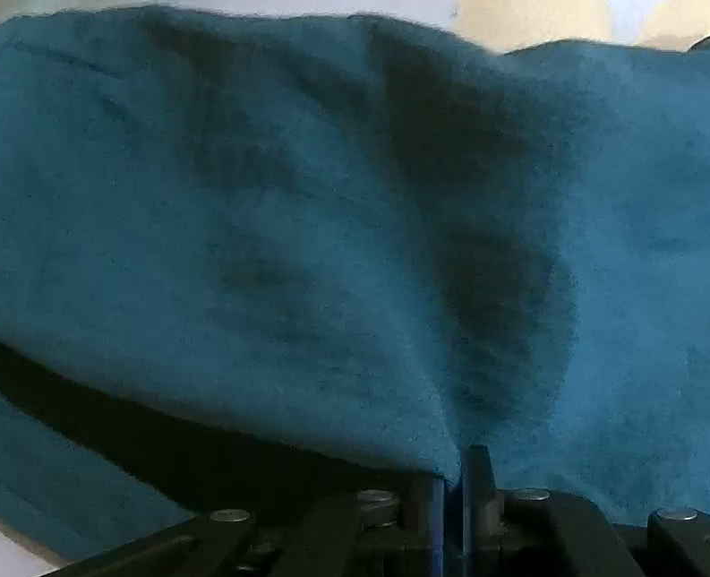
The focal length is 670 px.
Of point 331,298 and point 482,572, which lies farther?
point 331,298

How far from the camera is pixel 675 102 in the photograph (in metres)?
0.166

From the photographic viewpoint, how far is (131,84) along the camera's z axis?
19.0 cm

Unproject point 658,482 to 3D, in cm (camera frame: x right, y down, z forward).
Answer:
(7.3, 4.8, 14.4)

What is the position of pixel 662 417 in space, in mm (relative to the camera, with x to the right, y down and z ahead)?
(77, 33, 151)

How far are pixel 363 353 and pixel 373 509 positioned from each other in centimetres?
5.5

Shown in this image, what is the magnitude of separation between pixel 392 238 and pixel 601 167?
0.185 feet

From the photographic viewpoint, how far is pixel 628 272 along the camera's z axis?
163 mm

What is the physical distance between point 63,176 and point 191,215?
4.9 cm

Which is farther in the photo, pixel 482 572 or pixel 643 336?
pixel 643 336

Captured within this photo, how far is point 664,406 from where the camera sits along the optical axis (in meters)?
0.153

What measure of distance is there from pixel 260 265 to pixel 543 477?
0.283 feet

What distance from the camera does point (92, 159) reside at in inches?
7.37

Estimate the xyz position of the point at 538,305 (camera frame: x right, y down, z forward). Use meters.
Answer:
(0.043, 0.004, 0.151)

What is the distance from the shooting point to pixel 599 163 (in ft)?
0.518

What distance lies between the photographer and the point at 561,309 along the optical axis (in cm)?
15.1

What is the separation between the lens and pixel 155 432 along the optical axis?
0.171m

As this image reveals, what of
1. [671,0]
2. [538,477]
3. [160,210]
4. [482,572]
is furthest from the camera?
[671,0]

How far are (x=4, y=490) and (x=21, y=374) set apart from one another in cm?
3.7

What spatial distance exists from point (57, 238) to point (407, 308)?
10.5 cm

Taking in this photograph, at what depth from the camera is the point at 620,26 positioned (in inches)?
10.08

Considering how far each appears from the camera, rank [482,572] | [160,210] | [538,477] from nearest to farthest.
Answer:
[482,572], [538,477], [160,210]

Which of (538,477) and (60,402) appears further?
(60,402)
